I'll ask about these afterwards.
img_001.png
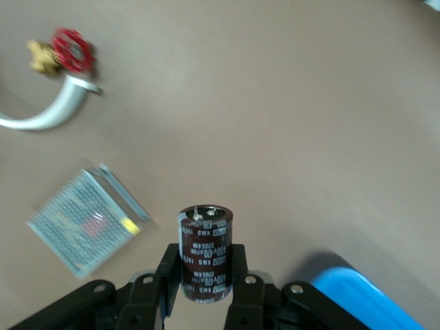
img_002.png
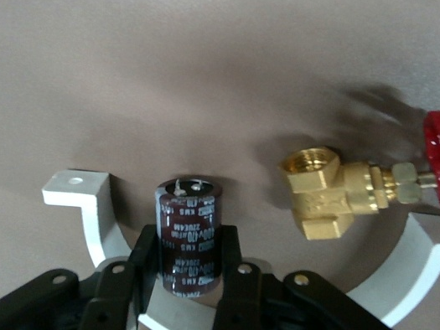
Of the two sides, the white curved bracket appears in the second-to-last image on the left.
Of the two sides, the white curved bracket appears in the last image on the right.
